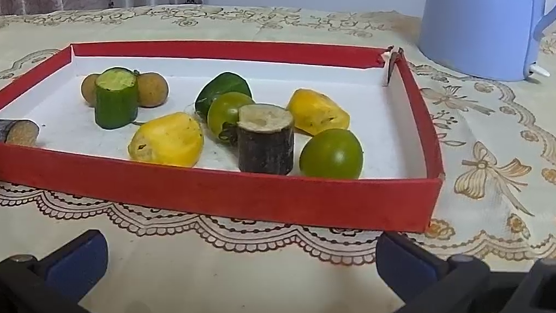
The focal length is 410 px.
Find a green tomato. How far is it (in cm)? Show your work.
Pixel: (225, 107)
Edge pixels: (216, 137), (237, 92)
Size in pixels = √((237 − 216)² + (137 − 92)²) = 50 px
True size ≈ 3.3 cm
Depth = focal length × true size ÷ size in pixels = 410 × 3.3 ÷ 50 = 27.1 cm
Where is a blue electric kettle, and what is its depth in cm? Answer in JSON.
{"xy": [485, 21], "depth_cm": 36.8}
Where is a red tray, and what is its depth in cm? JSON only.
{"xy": [397, 188], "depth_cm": 18.1}
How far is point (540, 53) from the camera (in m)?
0.463
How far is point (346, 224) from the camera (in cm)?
19.7
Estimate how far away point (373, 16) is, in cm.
59.5
